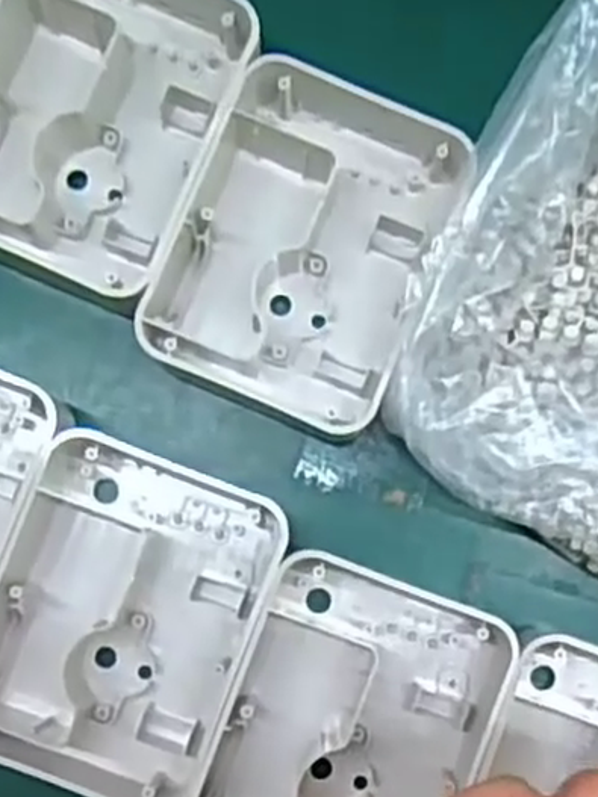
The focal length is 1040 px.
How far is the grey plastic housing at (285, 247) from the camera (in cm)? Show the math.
Opposite edges: (371, 92), (238, 395)
Real span ≈ 13.3 cm
Apparent span = √((371 - 238)² + (395 - 92)²) = 331 px
Depth = focal length × real span / apparent span = 1040 × 13.3 / 331 = 41.8 cm
